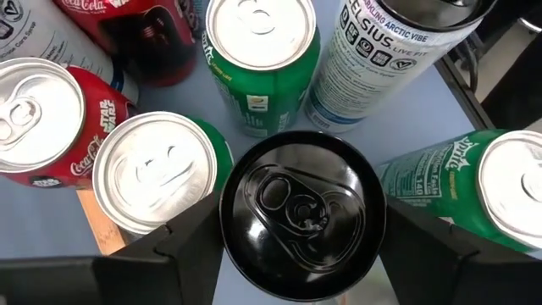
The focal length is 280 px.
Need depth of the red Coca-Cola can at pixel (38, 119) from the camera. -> ~123 mm
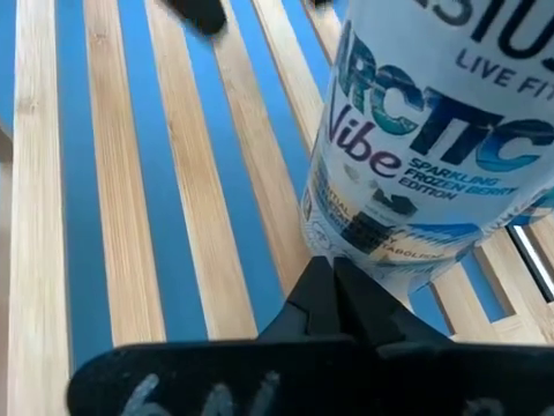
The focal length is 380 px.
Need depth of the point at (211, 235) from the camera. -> ~133 mm
